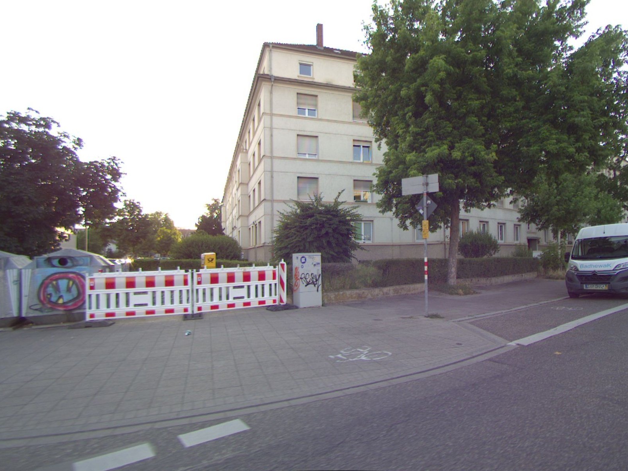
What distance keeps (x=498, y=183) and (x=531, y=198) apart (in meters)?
11.1

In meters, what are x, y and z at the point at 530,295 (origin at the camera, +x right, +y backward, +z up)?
(7.27, -12.50, -1.93)

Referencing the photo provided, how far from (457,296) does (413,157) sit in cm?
458

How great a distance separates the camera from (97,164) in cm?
1918

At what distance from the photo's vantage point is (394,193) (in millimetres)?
14662

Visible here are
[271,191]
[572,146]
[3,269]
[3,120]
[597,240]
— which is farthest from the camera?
[271,191]

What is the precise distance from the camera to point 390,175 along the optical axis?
12.6 meters

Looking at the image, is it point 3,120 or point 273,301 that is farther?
point 3,120

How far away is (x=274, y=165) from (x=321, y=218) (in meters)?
12.8

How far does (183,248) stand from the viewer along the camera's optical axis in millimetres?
24941

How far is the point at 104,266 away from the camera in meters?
9.33

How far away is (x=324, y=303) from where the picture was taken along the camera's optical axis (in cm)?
1085

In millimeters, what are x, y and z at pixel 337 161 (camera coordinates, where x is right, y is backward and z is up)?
(1845, -29254, 5412)

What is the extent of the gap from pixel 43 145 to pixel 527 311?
18.9m

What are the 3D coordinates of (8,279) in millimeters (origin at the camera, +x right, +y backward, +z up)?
(-6320, -8490, -882)

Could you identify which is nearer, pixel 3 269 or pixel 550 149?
pixel 3 269

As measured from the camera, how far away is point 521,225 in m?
36.0

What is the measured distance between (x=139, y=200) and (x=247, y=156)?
18.0m

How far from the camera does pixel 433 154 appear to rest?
35.3 ft

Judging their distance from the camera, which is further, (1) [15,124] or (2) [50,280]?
(1) [15,124]

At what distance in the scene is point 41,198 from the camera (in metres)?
17.2

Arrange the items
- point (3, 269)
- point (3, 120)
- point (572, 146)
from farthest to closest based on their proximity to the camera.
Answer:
point (3, 120)
point (572, 146)
point (3, 269)

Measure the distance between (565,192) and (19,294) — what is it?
23.3 metres
